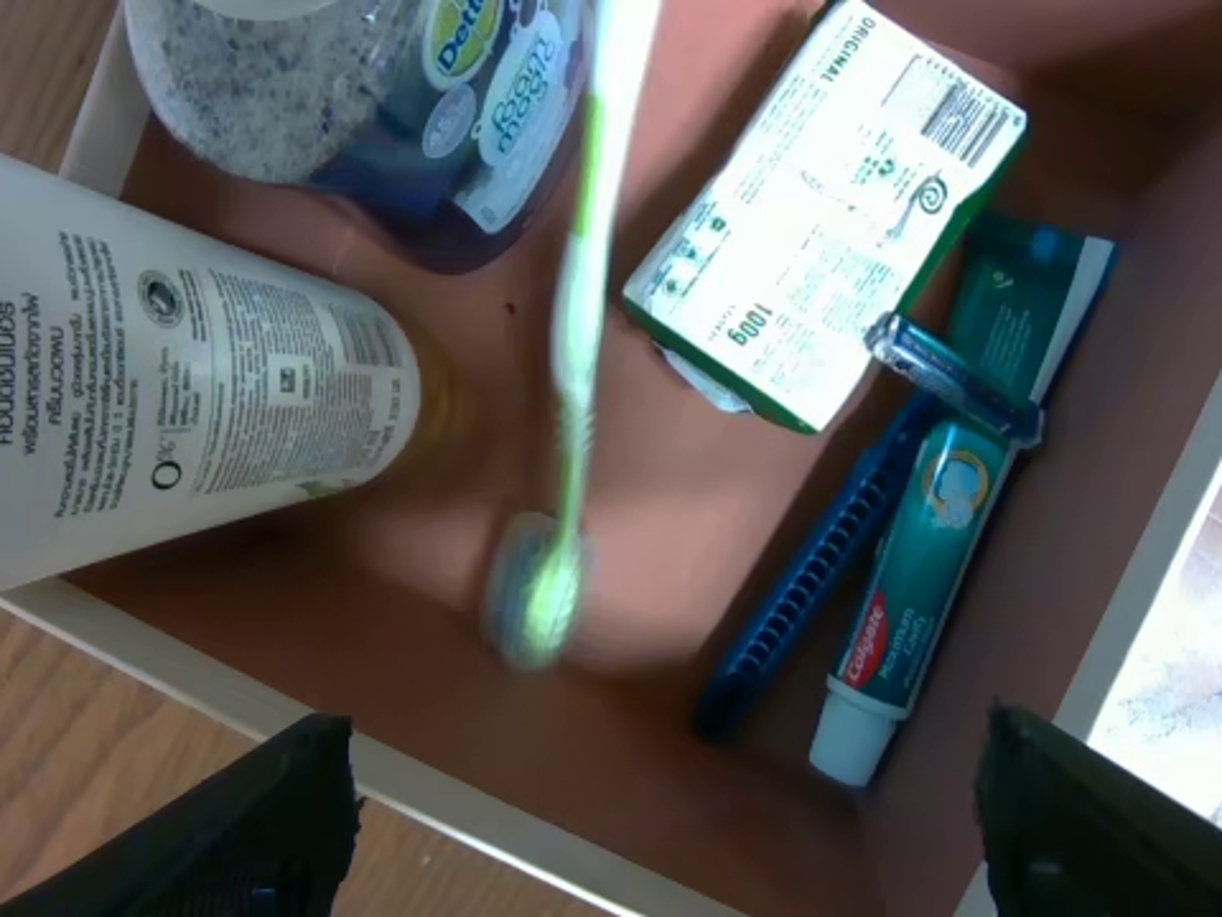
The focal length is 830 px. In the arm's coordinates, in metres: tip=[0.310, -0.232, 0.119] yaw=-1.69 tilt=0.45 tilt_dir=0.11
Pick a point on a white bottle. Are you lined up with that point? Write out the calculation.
White bottle: pixel (113, 385)
Spot straight below the gripper: (696, 578)
Gap right in the picture ≈ -0.073 m
Gap up in the picture ≈ 0.043 m
Picture right, in the arm's axes = (cos(yaw), sin(yaw)) = (cos(-1.69), sin(-1.69)) = (-0.119, -0.993)
Picture up, in the arm's axes = (-sin(yaw), cos(yaw)) = (0.993, -0.119)
Move = gap right × picture right + gap up × picture up = -0.073 × (-0.119, -0.993) + 0.043 × (0.993, -0.119) = (0.051, 0.067) m
Goal = tip + move = (0.310, -0.232) + (0.051, 0.067) = (0.361, -0.165) m
Length of the move = √(0.051² + 0.067²) = 0.084 m
Lined up (within 0.02 m)? 0.084 ≥ 0.02, so no
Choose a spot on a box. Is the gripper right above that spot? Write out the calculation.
Box: pixel (1215, 110)
Spot straight below the gripper: (696, 578)
Gap right in the picture ≈ 0.113 m
Gap up in the picture ≈ 0.108 m
Picture right, in the arm's axes = (cos(yaw), sin(yaw)) = (cos(-1.69), sin(-1.69)) = (-0.119, -0.993)
Picture up, in the arm's axes = (-sin(yaw), cos(yaw)) = (0.993, -0.119)
Move = gap right × picture right + gap up × picture up = 0.113 × (-0.119, -0.993) + 0.108 × (0.993, -0.119) = (0.094, -0.125) m
Goal = tip + move = (0.310, -0.232) + (0.094, -0.125) = (0.404, -0.357) m
Length of the move = √(0.094² + (-0.125)²) = 0.156 m
Lined up (within 0.02 m)? 0.156 ≥ 0.02, so no
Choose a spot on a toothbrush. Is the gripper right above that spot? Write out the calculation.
Toothbrush: pixel (535, 564)
Spot straight below the gripper: (696, 578)
Gap right in the picture ≈ -0.044 m
Gap up in the picture ≈ 0.003 m
Picture right, in the arm's axes = (cos(yaw), sin(yaw)) = (cos(-1.69), sin(-1.69)) = (-0.119, -0.993)
Picture up, in the arm's axes = (-sin(yaw), cos(yaw)) = (0.993, -0.119)
Move = gap right × picture right + gap up × picture up = -0.044 × (-0.119, -0.993) + 0.003 × (0.993, -0.119) = (0.008, 0.043) m
Goal = tip + move = (0.310, -0.232) + (0.008, 0.043) = (0.318, -0.189) m
Length of the move = √(0.008² + 0.043²) = 0.044 m
Lined up (within 0.02 m)? 0.044 ≥ 0.02, so no
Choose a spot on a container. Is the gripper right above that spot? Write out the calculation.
Container: pixel (390, 103)
Spot straight below the gripper: (696, 578)
Gap right in the picture ≈ -0.046 m
Gap up in the picture ≈ 0.090 m
Picture right, in the arm's axes = (cos(yaw), sin(yaw)) = (cos(-1.69), sin(-1.69)) = (-0.119, -0.993)
Picture up, in the arm's axes = (-sin(yaw), cos(yaw)) = (0.993, -0.119)
Move = gap right × picture right + gap up × picture up = -0.046 × (-0.119, -0.993) + 0.090 × (0.993, -0.119) = (0.095, 0.035) m
Goal = tip + move = (0.310, -0.232) + (0.095, 0.035) = (0.405, -0.197) m
Length of the move = √(0.095² + 0.035²) = 0.101 m
Lined up (within 0.02 m)? 0.101 ≥ 0.02, so no
